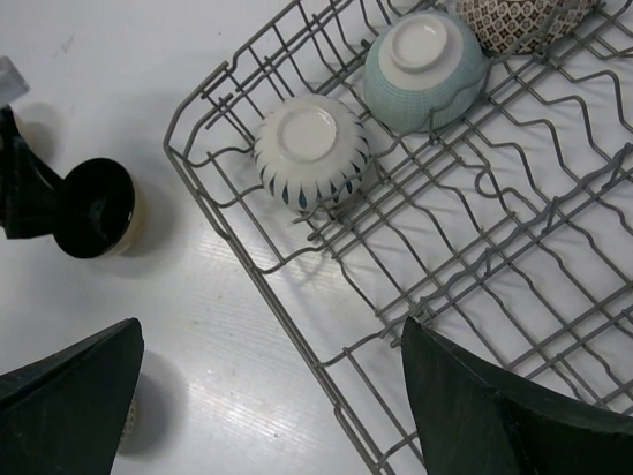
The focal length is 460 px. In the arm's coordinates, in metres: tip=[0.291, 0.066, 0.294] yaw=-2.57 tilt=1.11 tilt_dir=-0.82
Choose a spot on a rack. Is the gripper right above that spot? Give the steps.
Rack: pixel (492, 230)
Going straight down, the gripper lands at: (388, 353)
Offset right in the picture ~ 0.095 m
Offset up in the picture ~ 0.105 m
Picture right, in the arm's axes = (cos(yaw), sin(yaw)) = (cos(-2.57), sin(-2.57)) = (-0.841, -0.541)
Picture up, in the arm's axes = (-sin(yaw), cos(yaw)) = (0.541, -0.841)
Move = offset right * picture right + offset up * picture up = 0.095 * (-0.841, -0.541) + 0.105 * (0.541, -0.841) = (-0.023, -0.140) m
Target = tip + move = (0.291, 0.066) + (-0.023, -0.140) = (0.268, -0.074) m
Distance to move = sqrt((-0.023)**2 + (-0.140)**2) = 0.142 m
Lined up (within 0.02 m)? 0.142 >= 0.02, so no
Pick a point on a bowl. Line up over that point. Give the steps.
Bowl: pixel (427, 66)
Going straight down, the gripper lands at: (388, 353)
Offset right in the picture ~ 0.052 m
Offset up in the picture ~ 0.234 m
Picture right, in the arm's axes = (cos(yaw), sin(yaw)) = (cos(-2.57), sin(-2.57)) = (-0.841, -0.541)
Picture up, in the arm's axes = (-sin(yaw), cos(yaw)) = (0.541, -0.841)
Move = offset right * picture right + offset up * picture up = 0.052 * (-0.841, -0.541) + 0.234 * (0.541, -0.841) = (0.083, -0.225) m
Target = tip + move = (0.291, 0.066) + (0.083, -0.225) = (0.374, -0.159) m
Distance to move = sqrt(0.083**2 + (-0.225)**2) = 0.240 m
Already lined up (within 0.02 m)? 0.240 >= 0.02, so no
